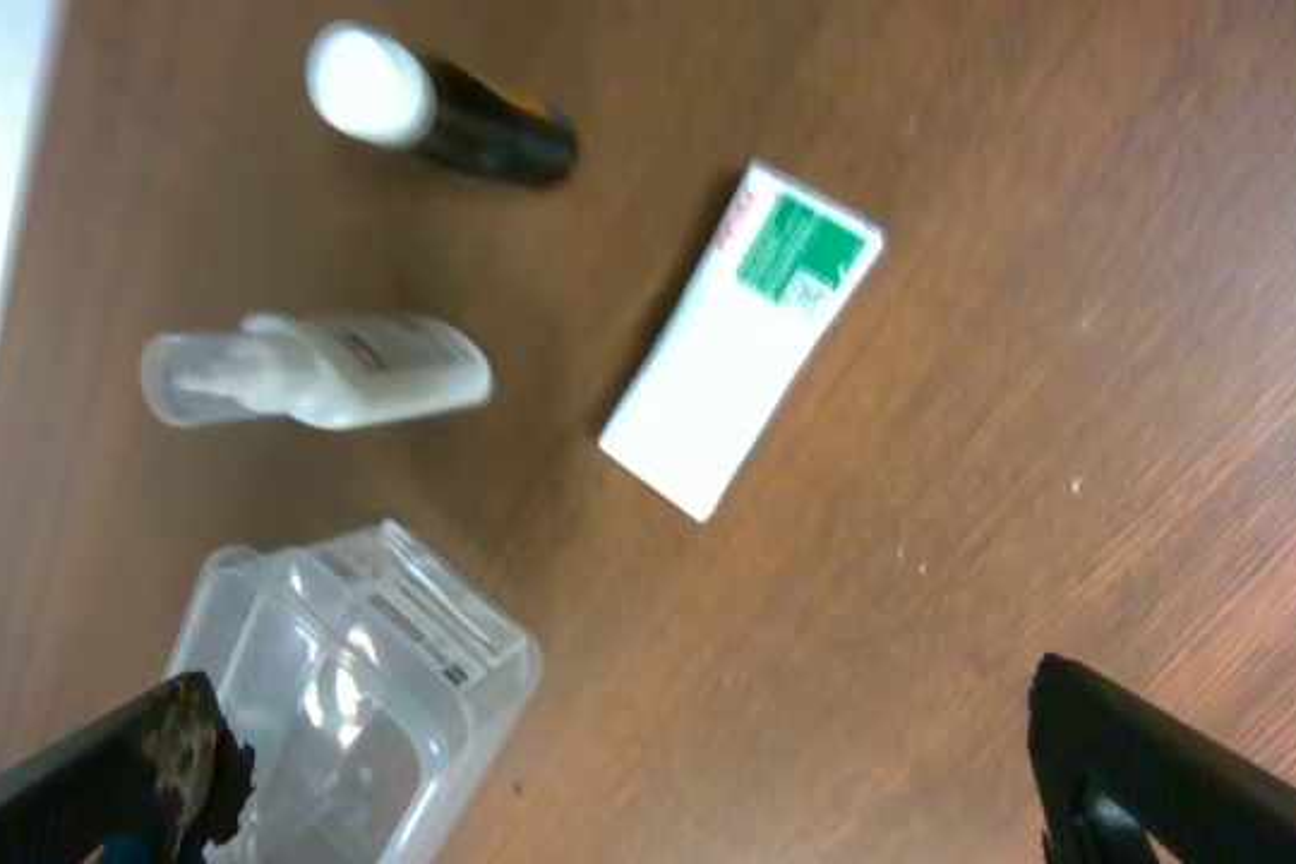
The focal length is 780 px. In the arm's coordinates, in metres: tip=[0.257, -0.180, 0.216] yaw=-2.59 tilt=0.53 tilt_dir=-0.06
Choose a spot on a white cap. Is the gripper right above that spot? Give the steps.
White cap: pixel (370, 82)
Where the gripper would land: (857, 452)
Offset right in the image ~ -0.128 m
Offset up in the image ~ 0.119 m
Image right, in the arm's axes = (cos(yaw), sin(yaw)) = (cos(-2.59), sin(-2.59)) = (-0.852, -0.524)
Image up, in the arm's axes = (-sin(yaw), cos(yaw)) = (0.524, -0.852)
Move = offset right * image right + offset up * image up = -0.128 * (-0.852, -0.524) + 0.119 * (0.524, -0.852) = (0.171, -0.034) m
Target = tip + move = (0.257, -0.180) + (0.171, -0.034) = (0.428, -0.214) m
Length of the move = sqrt(0.171**2 + (-0.034)**2) = 0.174 m
Lined up (within 0.02 m)? 0.174 >= 0.02, so no
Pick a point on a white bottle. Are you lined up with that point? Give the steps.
White bottle: pixel (349, 370)
Where the gripper would land: (857, 452)
Offset right in the image ~ -0.164 m
Offset up in the image ~ 0.031 m
Image right, in the arm's axes = (cos(yaw), sin(yaw)) = (cos(-2.59), sin(-2.59)) = (-0.852, -0.524)
Image up, in the arm's axes = (-sin(yaw), cos(yaw)) = (0.524, -0.852)
Move = offset right * image right + offset up * image up = -0.164 * (-0.852, -0.524) + 0.031 * (0.524, -0.852) = (0.156, 0.060) m
Target = tip + move = (0.257, -0.180) + (0.156, 0.060) = (0.413, -0.120) m
Length of the move = sqrt(0.156**2 + 0.060**2) = 0.167 m
Lined up (within 0.02 m)? 0.167 >= 0.02, so no
